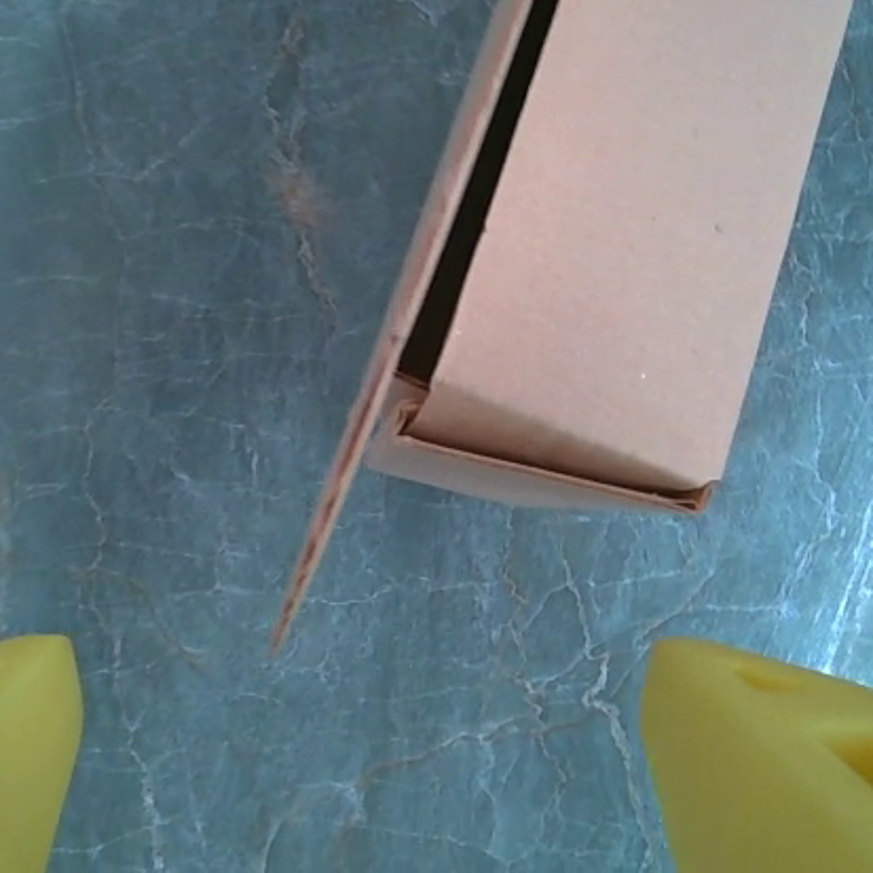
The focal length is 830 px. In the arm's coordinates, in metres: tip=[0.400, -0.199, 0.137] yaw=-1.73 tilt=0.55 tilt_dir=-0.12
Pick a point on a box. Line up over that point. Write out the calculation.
Box: at (561, 364)
Going straight down, the gripper lands at: (376, 549)
Offset right in the picture ≈ 0.027 m
Offset up in the picture ≈ 0.037 m
Picture right, in the arm's axes = (cos(yaw), sin(yaw)) = (cos(-1.73), sin(-1.73)) = (-0.159, -0.987)
Picture up, in the arm's axes = (-sin(yaw), cos(yaw)) = (0.987, -0.159)
Move = offset right × picture right + offset up × picture up = 0.027 × (-0.159, -0.987) + 0.037 × (0.987, -0.159) = (0.032, -0.033) m
Target = tip + move = (0.400, -0.199) + (0.032, -0.033) = (0.432, -0.232) m
Distance to move = √(0.032² + (-0.033)²) = 0.046 m
Lined up to begin with (within 0.02 m)? 0.046 ≥ 0.02, so no
